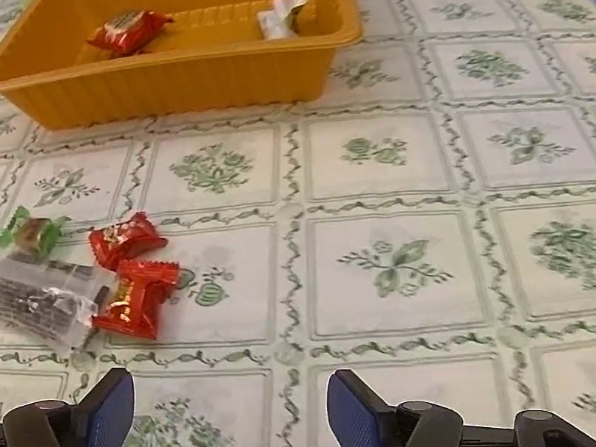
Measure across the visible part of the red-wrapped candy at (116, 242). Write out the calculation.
Physical span: about 3.6 cm
Opposite edges: (94, 254), (152, 225)
Span in pixels = sqrt((152 - 94)^2 + (254 - 225)^2) = 65 px
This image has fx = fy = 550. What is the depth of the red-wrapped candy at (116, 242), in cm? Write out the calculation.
Depth = focal length * physical span / span in pixels = 550 * 3.6 / 65 = 30.5 cm
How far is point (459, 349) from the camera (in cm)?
22.6
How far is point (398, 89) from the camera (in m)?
0.36
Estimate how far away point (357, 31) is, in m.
0.30
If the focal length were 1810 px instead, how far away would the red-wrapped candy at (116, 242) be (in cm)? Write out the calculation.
Depth = focal length * physical span / span in pixels = 1810 * 3.6 / 65 = 100.2 cm
